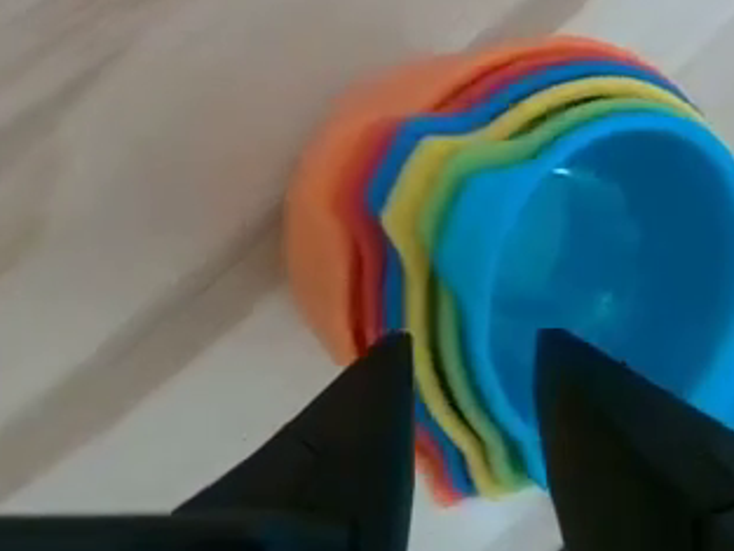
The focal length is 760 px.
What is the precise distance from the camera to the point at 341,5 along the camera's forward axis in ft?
0.549

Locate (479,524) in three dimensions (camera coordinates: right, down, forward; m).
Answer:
(0.035, 0.075, 0.233)

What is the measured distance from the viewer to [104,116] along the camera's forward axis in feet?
0.504

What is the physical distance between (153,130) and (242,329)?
1.99 inches

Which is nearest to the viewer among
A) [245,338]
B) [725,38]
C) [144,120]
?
[144,120]

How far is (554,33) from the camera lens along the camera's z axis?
19.3 centimetres

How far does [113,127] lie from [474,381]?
3.47 inches

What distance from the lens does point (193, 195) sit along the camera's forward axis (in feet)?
0.545

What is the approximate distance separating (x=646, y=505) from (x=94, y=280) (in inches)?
4.97

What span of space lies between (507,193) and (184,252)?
3.13 inches

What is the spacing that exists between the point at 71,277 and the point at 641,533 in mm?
127

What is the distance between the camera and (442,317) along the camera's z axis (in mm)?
128

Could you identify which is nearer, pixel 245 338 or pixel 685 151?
pixel 685 151

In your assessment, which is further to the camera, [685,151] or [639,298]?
[639,298]

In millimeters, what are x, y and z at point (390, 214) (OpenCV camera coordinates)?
(4, -10, 124)

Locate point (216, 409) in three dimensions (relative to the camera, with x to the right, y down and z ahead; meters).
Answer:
(-0.035, 0.031, 0.184)

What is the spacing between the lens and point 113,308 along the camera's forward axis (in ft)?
0.545

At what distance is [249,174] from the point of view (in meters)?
0.170

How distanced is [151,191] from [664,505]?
0.414 ft

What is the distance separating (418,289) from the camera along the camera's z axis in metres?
0.126

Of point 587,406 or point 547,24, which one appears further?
point 547,24

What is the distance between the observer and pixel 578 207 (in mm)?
156

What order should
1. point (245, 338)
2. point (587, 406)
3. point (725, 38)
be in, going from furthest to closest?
point (725, 38), point (245, 338), point (587, 406)
